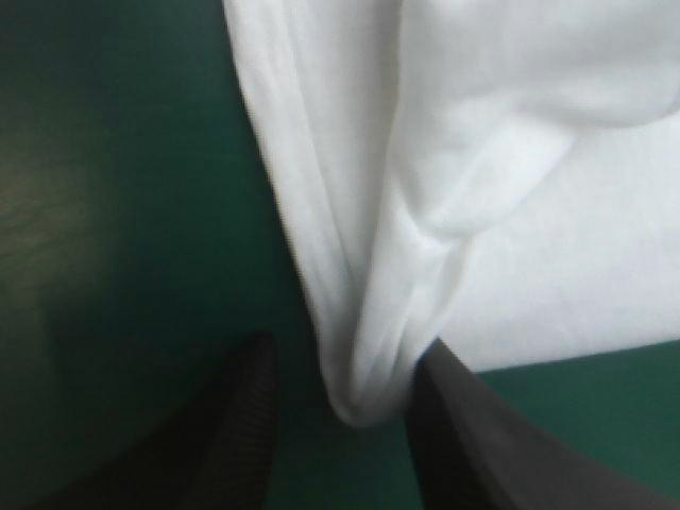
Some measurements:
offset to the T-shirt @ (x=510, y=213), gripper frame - 4cm to the right, 4cm up, 1cm forward.
